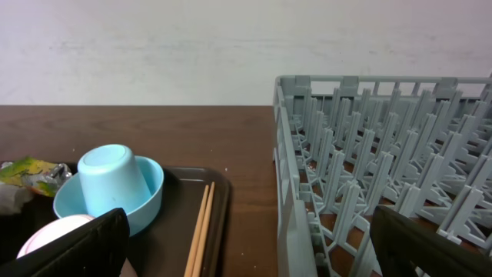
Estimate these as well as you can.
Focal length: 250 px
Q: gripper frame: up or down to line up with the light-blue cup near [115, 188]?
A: Down.
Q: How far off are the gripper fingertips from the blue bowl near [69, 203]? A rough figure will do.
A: 0.28 m.
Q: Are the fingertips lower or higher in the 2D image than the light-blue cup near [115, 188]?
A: Lower.
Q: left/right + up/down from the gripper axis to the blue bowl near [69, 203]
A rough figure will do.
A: 0.20 m left, then 0.12 m down.
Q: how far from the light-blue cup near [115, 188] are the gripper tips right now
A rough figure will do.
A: 0.22 m.
